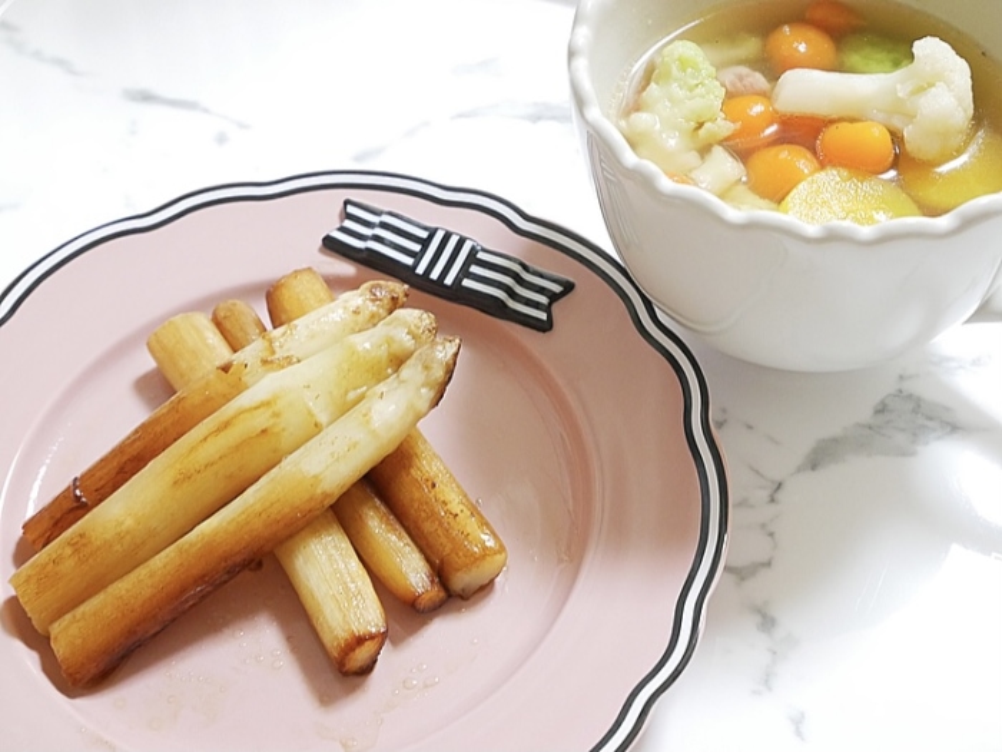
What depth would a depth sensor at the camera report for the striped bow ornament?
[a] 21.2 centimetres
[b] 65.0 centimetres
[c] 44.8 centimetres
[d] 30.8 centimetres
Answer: c
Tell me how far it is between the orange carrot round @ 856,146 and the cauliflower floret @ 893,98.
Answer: 1.7 centimetres
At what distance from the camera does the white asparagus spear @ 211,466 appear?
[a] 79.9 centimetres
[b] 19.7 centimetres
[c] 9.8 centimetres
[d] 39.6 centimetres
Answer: d
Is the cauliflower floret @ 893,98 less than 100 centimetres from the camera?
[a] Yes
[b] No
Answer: a
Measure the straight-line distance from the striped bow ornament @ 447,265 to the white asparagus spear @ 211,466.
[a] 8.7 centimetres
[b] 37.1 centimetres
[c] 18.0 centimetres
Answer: a
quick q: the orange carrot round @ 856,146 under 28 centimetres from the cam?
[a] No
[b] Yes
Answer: a
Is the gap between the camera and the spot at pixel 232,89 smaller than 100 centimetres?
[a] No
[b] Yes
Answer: b
